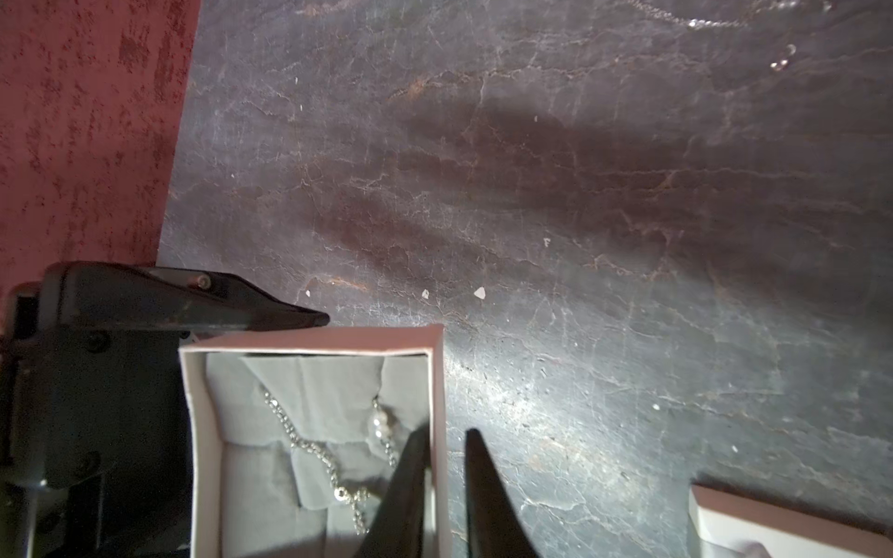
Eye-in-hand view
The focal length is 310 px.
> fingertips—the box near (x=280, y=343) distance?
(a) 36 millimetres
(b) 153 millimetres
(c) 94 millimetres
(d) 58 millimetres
d
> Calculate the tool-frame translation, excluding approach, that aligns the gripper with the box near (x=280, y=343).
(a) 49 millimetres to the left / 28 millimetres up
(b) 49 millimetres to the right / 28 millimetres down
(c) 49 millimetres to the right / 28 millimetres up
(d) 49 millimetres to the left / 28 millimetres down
a
